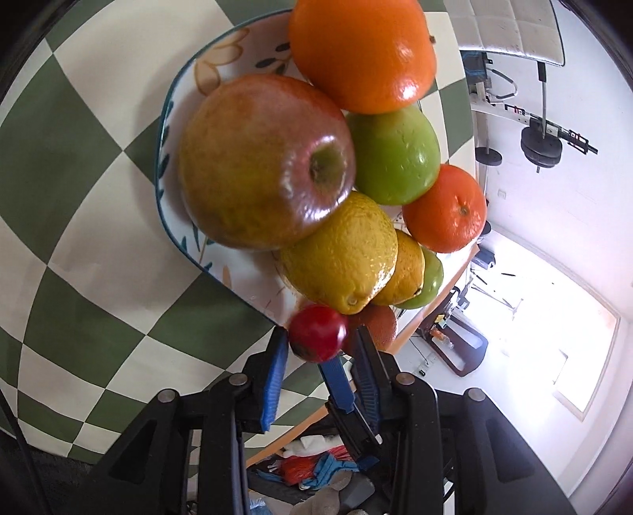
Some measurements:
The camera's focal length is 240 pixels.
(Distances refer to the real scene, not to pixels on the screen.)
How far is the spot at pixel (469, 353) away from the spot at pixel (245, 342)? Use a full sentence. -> The distance from the spot at pixel (469, 353) to the spot at pixel (245, 342) is 2.44 metres.
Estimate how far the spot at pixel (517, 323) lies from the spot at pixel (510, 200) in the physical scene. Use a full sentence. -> Taking depth into account, the spot at pixel (510, 200) and the spot at pixel (517, 323) are 1.44 metres apart.
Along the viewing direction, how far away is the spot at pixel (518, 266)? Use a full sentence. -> The range from the camera to the spot at pixel (518, 266) is 2.18 metres.
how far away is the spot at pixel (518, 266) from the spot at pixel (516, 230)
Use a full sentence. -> In the real scene, the spot at pixel (516, 230) and the spot at pixel (518, 266) are separated by 0.47 metres, point to point.
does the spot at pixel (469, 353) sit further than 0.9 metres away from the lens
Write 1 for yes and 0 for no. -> 1
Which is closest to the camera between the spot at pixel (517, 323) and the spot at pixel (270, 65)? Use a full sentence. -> Between the spot at pixel (517, 323) and the spot at pixel (270, 65), the one that comes first in depth is the spot at pixel (270, 65).
